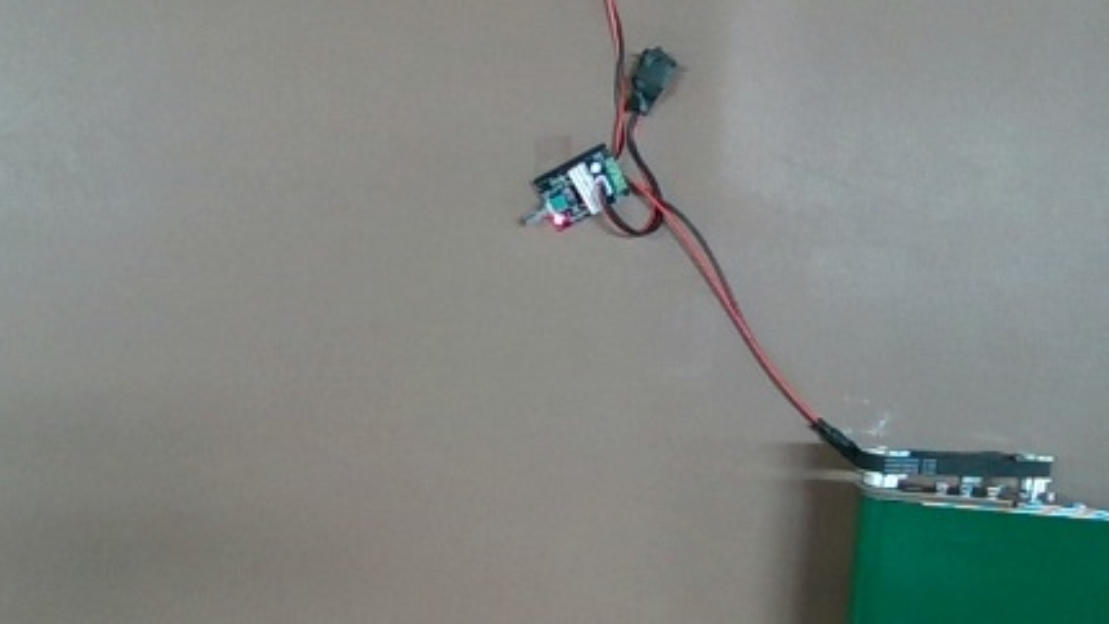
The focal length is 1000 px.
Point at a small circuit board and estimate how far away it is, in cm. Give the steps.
Position in the image: (589, 181)
Endpoints: (527, 215), (620, 168)
Size in pixels = √((620 - 527)² + (215 - 168)²) = 104 px
Physical size ≈ 6.2 cm
Depth = focal length · physical size / size in pixels = 1000 · 6.2 / 104 = 59.6 cm
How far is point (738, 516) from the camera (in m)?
0.62
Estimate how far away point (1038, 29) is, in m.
0.61
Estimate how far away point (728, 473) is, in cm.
61.6
